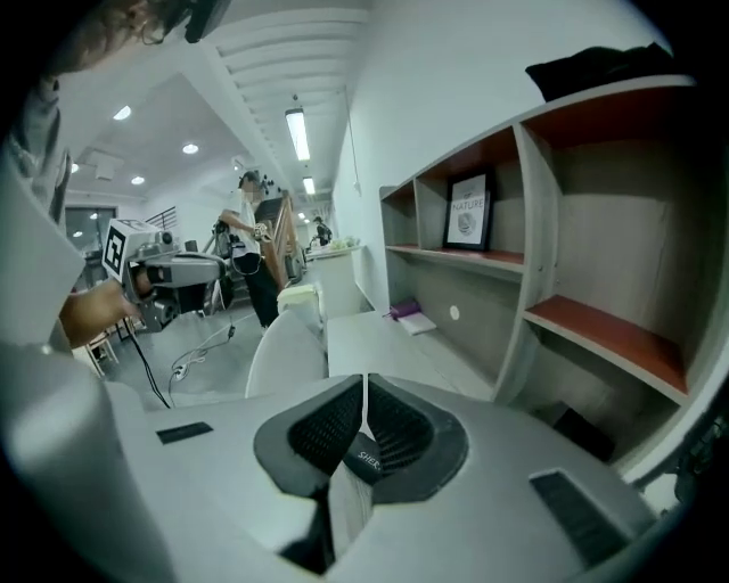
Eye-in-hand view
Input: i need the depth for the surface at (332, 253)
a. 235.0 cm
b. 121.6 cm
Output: b
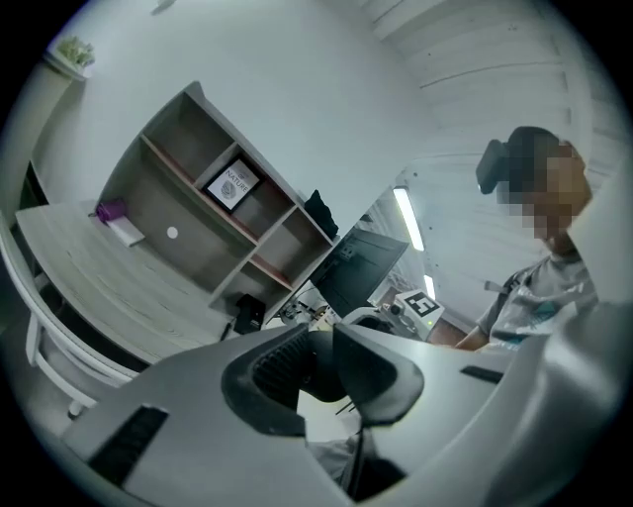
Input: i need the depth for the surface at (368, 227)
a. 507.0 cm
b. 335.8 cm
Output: b
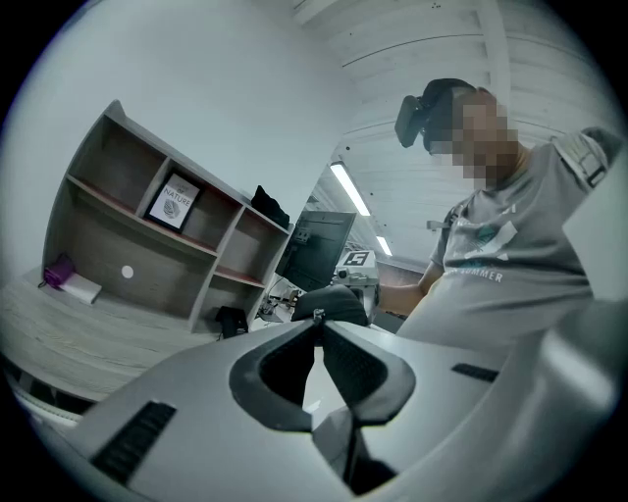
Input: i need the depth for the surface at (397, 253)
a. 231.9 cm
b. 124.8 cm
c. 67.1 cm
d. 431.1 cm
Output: d
